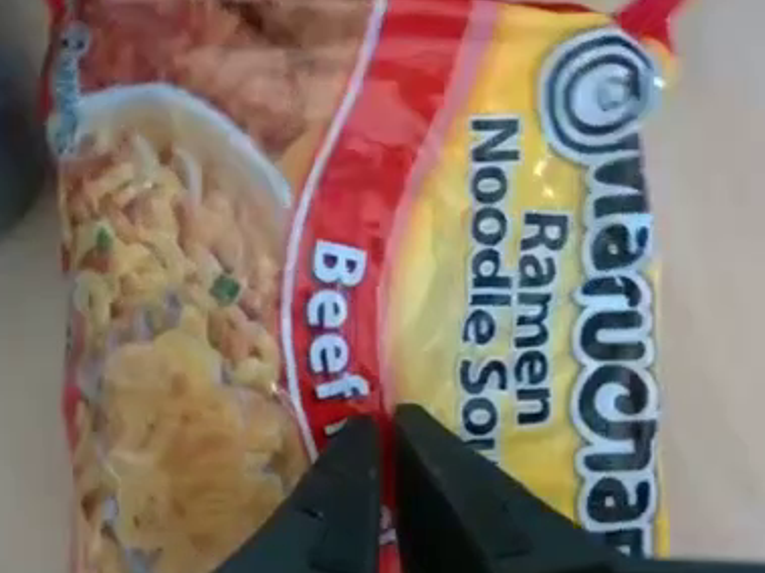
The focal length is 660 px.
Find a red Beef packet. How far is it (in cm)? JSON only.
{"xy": [336, 263], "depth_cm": 10.3}
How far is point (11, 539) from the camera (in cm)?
12.0
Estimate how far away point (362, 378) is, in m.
0.10
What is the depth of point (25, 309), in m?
0.12
